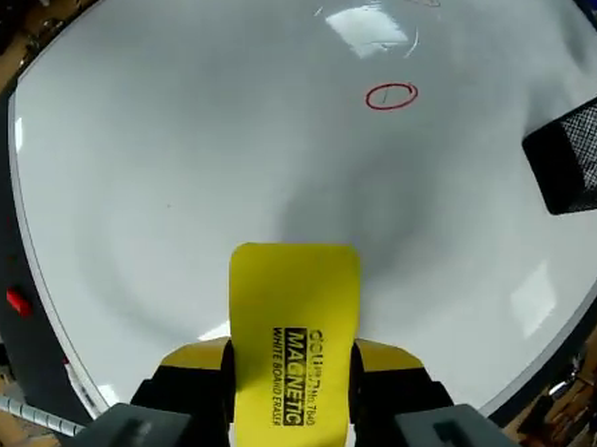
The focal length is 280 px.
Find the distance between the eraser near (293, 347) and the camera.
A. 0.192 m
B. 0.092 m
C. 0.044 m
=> B. 0.092 m
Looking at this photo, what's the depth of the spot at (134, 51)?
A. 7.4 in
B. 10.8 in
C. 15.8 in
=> A. 7.4 in
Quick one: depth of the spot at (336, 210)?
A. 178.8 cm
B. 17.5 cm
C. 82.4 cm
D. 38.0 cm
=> B. 17.5 cm
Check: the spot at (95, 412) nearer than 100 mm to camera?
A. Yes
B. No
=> B. No
